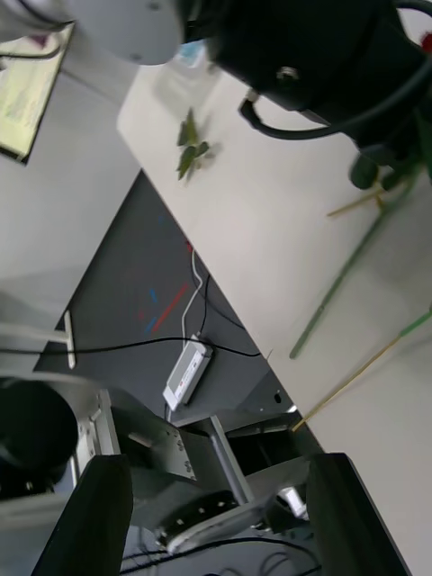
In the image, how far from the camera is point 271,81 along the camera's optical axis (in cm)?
20.7

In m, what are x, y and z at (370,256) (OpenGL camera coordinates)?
(0.145, 0.030, -0.323)

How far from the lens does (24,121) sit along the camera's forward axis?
1.675m

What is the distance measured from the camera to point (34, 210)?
251.2 cm

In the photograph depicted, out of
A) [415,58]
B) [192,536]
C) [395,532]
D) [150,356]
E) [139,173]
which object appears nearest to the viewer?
[415,58]

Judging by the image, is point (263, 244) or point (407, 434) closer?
point (407, 434)

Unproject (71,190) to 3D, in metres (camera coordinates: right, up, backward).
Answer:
(-1.001, 0.708, -2.519)

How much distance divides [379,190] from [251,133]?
9.24 inches

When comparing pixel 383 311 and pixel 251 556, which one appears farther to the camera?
pixel 251 556

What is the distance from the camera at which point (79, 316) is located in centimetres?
298.8

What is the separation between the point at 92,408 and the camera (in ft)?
1.540

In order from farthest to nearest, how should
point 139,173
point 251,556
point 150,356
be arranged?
point 139,173
point 150,356
point 251,556

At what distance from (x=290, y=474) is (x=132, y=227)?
7.166 ft

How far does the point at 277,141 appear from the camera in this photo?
454 mm

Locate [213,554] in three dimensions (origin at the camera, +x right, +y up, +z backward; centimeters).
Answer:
(0.8, -99.3, -130.7)

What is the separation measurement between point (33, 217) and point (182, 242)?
127.6cm

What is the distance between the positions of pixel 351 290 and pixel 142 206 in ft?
7.664

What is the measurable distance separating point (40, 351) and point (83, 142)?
2044mm

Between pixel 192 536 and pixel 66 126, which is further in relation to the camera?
pixel 66 126

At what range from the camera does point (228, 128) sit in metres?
0.549

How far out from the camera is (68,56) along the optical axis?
6.403ft

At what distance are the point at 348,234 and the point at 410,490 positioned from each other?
0.221m

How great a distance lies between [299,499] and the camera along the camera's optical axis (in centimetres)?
73.2
